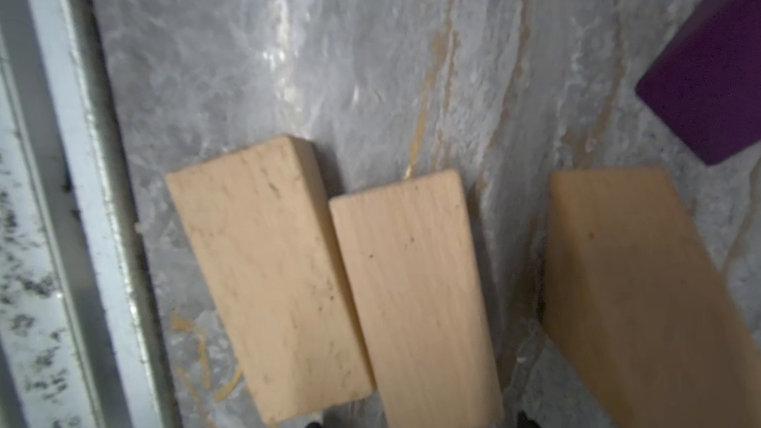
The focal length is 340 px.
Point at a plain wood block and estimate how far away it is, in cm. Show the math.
Location: (400, 225)
Opposite edges: (360, 323), (481, 295)
Apparent span = √((481 − 360)² + (323 − 295)²) = 124 px
Physical span ≈ 2.8 cm
Distance = focal length × physical span / apparent span = 340 × 2.8 / 124 = 7.7 cm
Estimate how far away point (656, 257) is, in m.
0.07
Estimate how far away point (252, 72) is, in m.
0.08
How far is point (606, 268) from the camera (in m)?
0.07
